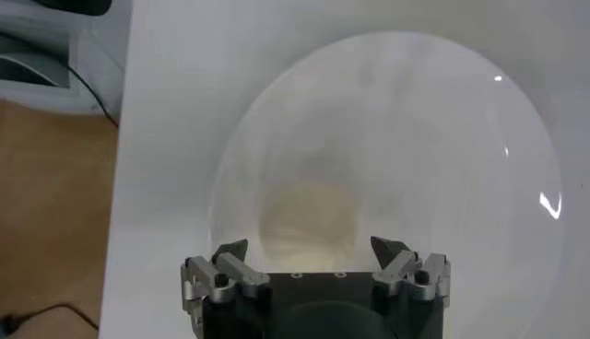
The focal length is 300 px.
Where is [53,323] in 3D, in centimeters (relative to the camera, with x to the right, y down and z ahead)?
(-82.1, 50.2, 101.5)

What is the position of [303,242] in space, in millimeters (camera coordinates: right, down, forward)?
(5, 58, 261)

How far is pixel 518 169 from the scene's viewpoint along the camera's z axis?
0.900 ft

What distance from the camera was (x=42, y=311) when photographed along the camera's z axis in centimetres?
100.7

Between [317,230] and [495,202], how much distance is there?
17.0 cm

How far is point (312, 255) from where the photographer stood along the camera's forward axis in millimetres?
264

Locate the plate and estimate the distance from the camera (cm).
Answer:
(415, 139), 26.8 cm

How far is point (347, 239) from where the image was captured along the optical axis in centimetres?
26.8

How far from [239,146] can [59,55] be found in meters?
0.734

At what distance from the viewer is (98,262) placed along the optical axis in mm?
1023

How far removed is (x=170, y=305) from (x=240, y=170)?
12.9 centimetres

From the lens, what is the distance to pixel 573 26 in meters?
0.291

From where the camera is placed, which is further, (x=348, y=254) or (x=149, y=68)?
(x=348, y=254)

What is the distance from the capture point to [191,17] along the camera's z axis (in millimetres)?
241

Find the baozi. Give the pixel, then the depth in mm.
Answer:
[309,222], 260 mm

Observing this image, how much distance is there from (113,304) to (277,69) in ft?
0.776

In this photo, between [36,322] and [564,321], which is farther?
[36,322]

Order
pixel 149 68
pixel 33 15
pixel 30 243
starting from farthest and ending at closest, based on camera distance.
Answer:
pixel 30 243
pixel 33 15
pixel 149 68

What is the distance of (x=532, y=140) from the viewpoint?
0.267m
